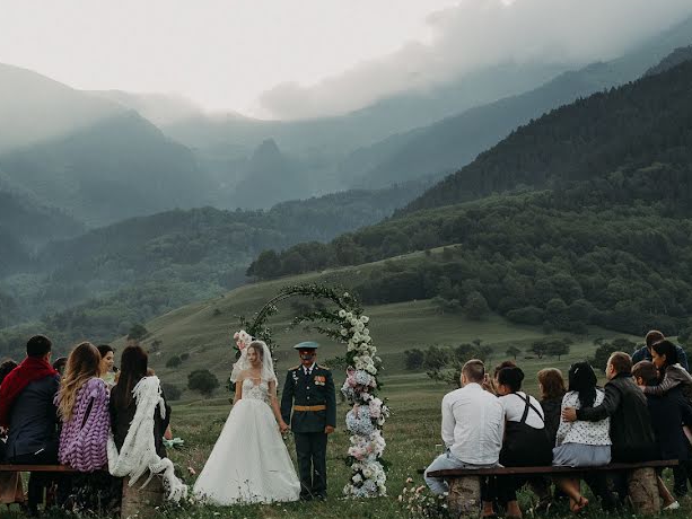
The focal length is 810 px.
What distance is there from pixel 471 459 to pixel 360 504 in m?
2.36

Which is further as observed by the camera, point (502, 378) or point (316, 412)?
point (316, 412)

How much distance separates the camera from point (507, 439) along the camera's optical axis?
13.4 m

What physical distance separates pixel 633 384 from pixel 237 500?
7.22 metres

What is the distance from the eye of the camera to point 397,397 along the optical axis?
66895 millimetres

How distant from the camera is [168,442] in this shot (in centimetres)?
1534

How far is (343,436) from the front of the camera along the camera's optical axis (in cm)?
3336

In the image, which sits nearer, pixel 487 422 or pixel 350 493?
pixel 487 422

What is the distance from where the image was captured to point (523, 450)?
1328 cm

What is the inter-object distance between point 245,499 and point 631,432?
6.87 meters

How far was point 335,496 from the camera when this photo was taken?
57.1 feet

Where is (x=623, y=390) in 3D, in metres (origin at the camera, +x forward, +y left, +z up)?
(13.30, -4.46, -2.12)

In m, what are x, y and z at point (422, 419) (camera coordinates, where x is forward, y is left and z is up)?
(40.99, -3.83, -8.03)

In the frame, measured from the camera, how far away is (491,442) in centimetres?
1297

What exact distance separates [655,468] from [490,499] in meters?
2.64

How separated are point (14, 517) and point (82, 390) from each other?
9.12 ft

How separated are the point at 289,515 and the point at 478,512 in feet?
9.71

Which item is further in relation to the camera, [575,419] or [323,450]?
[323,450]

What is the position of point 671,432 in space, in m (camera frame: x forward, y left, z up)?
(14.25, -5.56, -2.97)

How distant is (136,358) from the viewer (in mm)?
13711

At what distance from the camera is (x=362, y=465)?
54.7 feet
